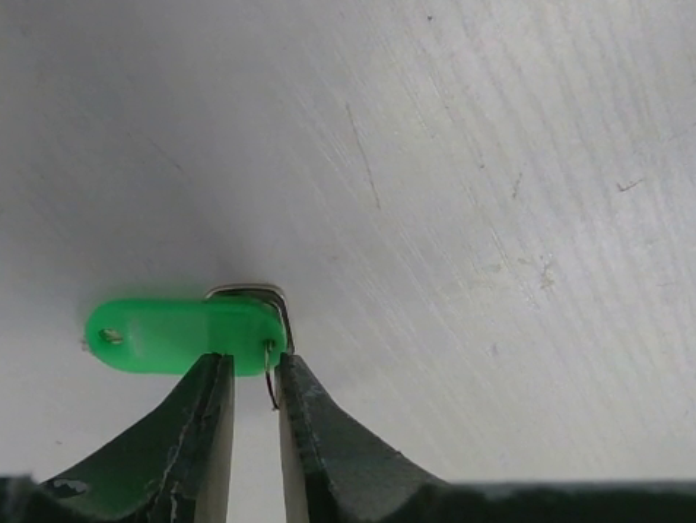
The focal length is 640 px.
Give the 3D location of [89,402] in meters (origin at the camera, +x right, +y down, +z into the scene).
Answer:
(-0.073, 0.040, 0.170)

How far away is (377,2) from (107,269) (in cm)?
8.1

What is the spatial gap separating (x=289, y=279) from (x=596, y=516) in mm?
113

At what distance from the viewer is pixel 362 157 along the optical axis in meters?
0.12

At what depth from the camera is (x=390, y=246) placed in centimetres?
13.9

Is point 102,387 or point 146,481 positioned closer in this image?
point 146,481

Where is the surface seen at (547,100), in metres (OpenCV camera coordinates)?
(0.035, -0.029, 0.119)

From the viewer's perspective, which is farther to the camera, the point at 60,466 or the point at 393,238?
the point at 60,466

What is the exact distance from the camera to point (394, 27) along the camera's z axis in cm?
10.9

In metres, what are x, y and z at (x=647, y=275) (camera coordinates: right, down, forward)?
(0.064, 0.003, 0.147)

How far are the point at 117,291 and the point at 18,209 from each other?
0.03m

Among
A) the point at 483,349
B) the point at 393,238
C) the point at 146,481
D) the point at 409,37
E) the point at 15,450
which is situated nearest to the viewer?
the point at 146,481

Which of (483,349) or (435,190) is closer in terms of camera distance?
(435,190)

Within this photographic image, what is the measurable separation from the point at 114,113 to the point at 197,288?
46mm

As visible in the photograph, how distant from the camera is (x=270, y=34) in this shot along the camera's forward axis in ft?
0.36

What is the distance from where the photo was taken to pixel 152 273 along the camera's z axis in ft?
0.46

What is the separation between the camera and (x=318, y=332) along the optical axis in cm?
15.5

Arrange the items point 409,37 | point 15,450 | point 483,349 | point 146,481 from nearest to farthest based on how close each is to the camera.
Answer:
point 146,481
point 409,37
point 483,349
point 15,450

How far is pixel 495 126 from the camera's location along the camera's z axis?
12.2cm

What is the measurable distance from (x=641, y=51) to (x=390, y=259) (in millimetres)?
59

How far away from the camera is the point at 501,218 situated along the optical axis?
0.444 ft

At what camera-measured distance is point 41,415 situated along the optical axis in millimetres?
173

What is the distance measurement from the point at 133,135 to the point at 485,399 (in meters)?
0.11
